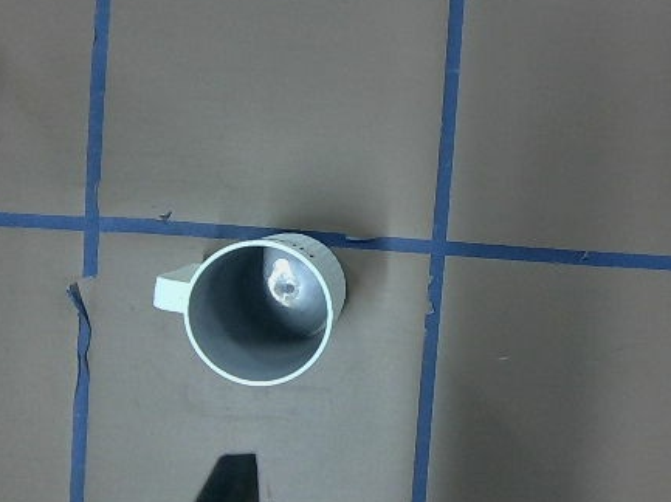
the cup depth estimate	19.6 inches
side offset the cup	left: 4.9 inches
